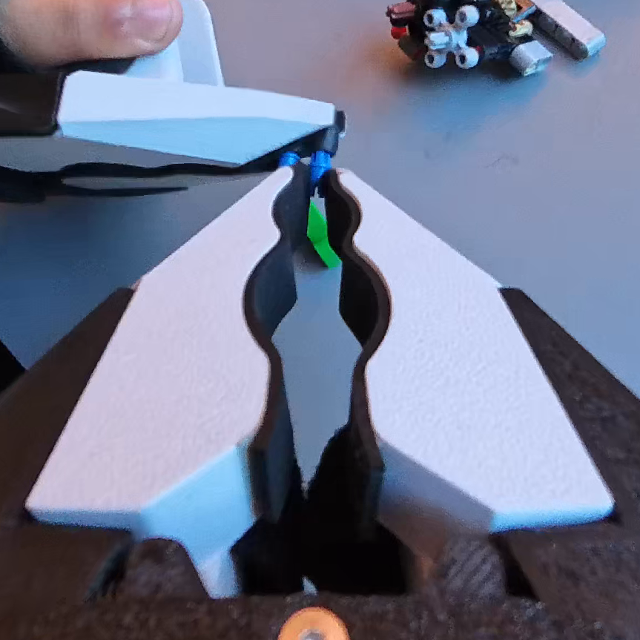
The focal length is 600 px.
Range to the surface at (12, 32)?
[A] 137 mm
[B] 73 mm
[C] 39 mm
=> A
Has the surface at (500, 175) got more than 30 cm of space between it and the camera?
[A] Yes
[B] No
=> B
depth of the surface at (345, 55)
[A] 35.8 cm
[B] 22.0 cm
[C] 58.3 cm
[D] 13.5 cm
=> B
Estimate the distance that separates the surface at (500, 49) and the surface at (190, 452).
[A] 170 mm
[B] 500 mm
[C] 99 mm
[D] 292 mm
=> A
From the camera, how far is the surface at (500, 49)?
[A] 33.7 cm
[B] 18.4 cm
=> B
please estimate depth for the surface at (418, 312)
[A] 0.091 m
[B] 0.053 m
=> A
